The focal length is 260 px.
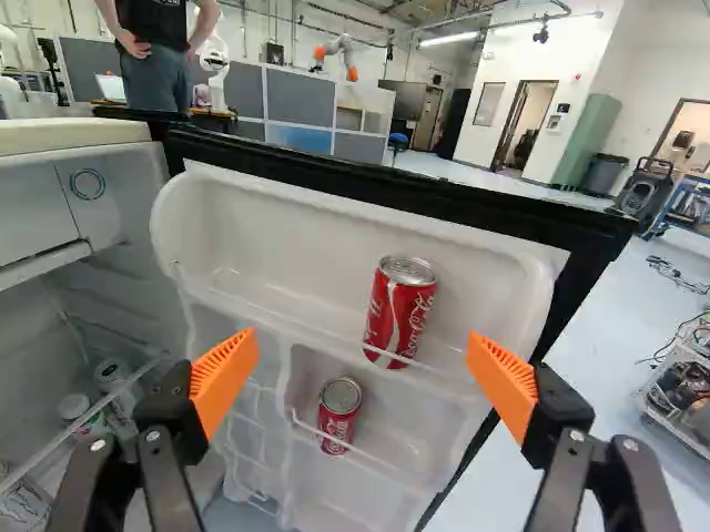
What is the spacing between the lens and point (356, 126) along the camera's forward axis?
3.613m

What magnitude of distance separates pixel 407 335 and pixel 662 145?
7958mm

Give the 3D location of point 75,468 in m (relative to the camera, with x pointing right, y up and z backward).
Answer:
(-0.100, -0.067, -0.088)

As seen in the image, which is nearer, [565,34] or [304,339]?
[304,339]

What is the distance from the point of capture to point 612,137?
18.252ft

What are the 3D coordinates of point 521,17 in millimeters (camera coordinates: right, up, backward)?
(3157, 5208, -5163)

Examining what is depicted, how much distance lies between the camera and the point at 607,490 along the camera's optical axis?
9.9 cm

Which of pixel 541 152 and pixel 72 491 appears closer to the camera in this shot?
pixel 72 491

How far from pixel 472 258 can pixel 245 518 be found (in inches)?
29.67

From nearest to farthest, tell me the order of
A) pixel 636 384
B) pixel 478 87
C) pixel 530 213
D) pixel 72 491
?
pixel 72 491
pixel 530 213
pixel 636 384
pixel 478 87

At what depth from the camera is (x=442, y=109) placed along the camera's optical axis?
7620mm

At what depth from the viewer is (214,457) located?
654 mm

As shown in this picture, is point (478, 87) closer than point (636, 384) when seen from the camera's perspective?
No

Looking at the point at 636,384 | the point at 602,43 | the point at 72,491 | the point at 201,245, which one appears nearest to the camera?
the point at 72,491

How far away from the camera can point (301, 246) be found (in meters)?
0.298

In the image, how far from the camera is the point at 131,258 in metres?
0.406

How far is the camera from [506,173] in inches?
264.11

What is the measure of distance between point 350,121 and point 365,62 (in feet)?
17.610

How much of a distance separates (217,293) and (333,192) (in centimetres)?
18.2

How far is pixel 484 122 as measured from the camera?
682.8 centimetres

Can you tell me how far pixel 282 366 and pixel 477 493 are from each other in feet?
2.568

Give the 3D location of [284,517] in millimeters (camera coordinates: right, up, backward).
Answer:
(-170, -511, -554)

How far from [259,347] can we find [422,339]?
0.211 meters
